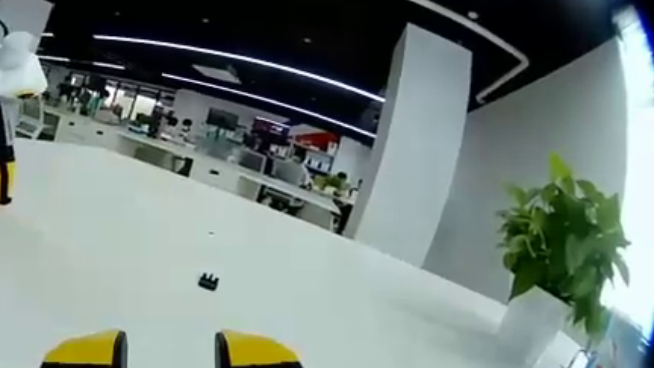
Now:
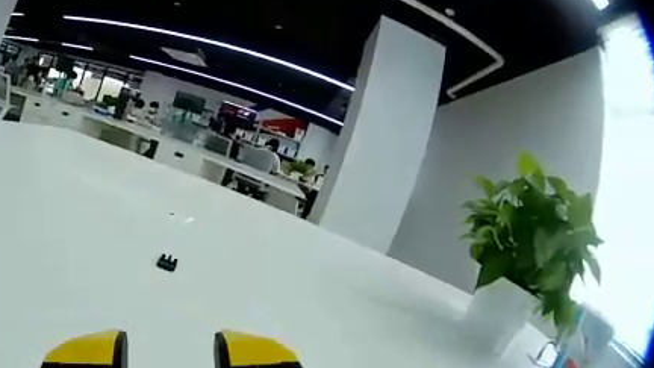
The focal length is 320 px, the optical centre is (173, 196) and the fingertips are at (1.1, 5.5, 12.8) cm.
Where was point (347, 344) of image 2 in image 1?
[380, 358]
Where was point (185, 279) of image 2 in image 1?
[225, 296]
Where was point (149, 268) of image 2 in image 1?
[189, 287]
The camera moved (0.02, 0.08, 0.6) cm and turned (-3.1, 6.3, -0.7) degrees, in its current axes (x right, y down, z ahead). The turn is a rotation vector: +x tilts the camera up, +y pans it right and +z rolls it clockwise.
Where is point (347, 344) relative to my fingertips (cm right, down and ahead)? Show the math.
Same point in image 1: (380, 358)
Lens distortion: too large to triangulate
Depth ≈ 27.4 cm
Right of the camera ≈ 18.3 cm
Down from the camera ≈ 15.6 cm
Offset = (right, down, depth) - fingertips = (18.3, 15.6, 27.4) - (1.1, 5.5, 12.8) = (17.2, 10.1, 14.6) cm
Between the fingers? no
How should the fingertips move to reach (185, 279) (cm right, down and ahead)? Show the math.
Same point in image 1: (225, 296)
Lens distortion: small
Corrected for the turn = (225, 296) rotated by (3.1, -6.3, 0.7) degrees = (188, 277)
Shift in x = 188 - 185 = 3 px, too small to triangulate
Depth ≈ 32.1 cm
Right of the camera ≈ 1.2 cm
Down from the camera ≈ 8.5 cm
Offset = (right, down, depth) - fingertips = (1.2, 8.5, 32.1) - (1.1, 5.5, 12.8) = (0.1, 3.0, 19.3) cm
Between the fingers? no
